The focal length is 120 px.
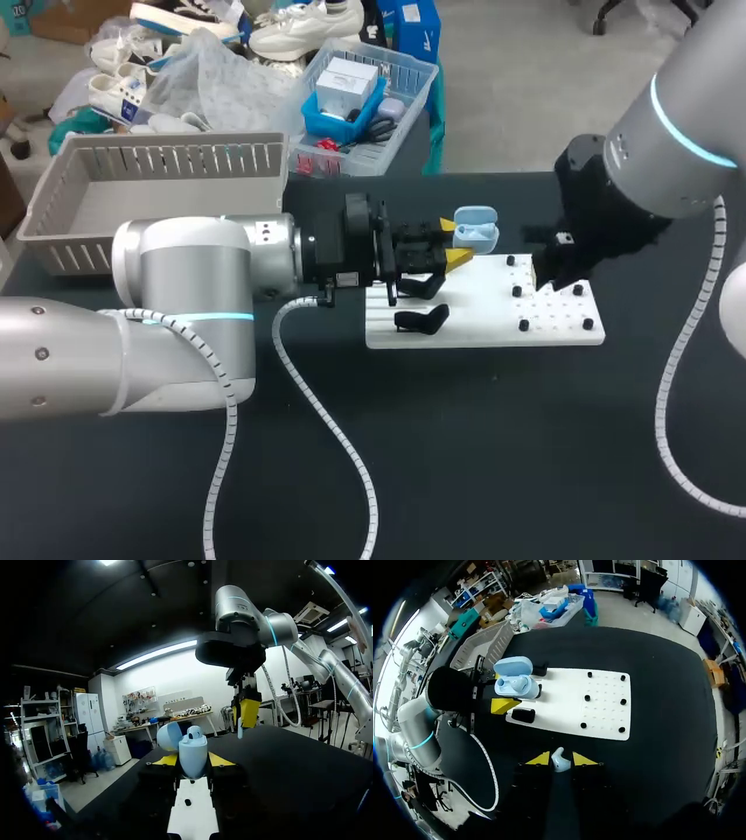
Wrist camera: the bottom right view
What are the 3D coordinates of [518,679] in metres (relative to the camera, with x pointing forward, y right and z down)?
(0.116, -0.044, -0.027)

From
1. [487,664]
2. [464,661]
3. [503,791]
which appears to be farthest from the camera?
[464,661]

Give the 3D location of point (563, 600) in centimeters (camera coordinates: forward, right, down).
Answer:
(55.0, 1.1, -65.5)

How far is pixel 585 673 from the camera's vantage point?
29.1 cm

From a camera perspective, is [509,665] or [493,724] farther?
[493,724]

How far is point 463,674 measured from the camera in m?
0.155

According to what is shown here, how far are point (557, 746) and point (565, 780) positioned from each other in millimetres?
78

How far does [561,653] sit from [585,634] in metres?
0.109

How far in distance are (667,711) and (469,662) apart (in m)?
0.829

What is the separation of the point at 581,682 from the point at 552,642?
0.623ft

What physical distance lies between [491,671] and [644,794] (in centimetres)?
37.7

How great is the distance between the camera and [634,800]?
0.178 m

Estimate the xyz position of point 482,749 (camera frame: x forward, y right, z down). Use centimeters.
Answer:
(29.5, -23.6, 12.9)

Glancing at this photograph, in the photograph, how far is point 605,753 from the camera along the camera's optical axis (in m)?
0.231

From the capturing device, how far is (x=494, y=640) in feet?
1.087

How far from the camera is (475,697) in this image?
0.169 meters

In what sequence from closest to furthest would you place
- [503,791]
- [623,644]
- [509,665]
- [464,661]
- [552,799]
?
[509,665]
[552,799]
[503,791]
[623,644]
[464,661]

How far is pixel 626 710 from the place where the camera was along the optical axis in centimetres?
24.0

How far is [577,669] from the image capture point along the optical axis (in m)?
0.299

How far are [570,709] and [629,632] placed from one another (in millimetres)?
334

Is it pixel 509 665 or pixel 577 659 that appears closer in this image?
pixel 509 665

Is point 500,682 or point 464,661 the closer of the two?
point 500,682

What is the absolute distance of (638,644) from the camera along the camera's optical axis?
29.5cm
